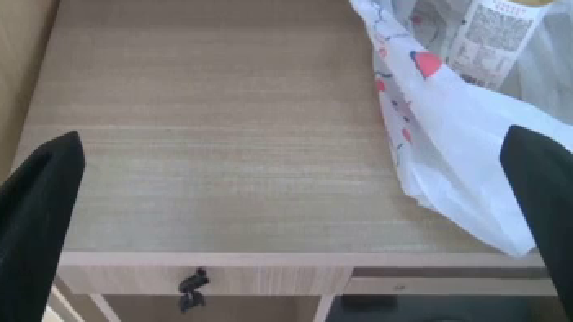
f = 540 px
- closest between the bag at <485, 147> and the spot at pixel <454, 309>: bag at <485, 147>
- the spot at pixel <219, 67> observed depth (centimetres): 55.7
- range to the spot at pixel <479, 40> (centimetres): 49.6
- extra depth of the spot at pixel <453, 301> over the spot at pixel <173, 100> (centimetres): 65.9
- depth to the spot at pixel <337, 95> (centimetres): 54.6
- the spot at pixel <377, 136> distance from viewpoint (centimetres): 52.1
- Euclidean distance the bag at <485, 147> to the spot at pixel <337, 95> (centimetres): 17.1
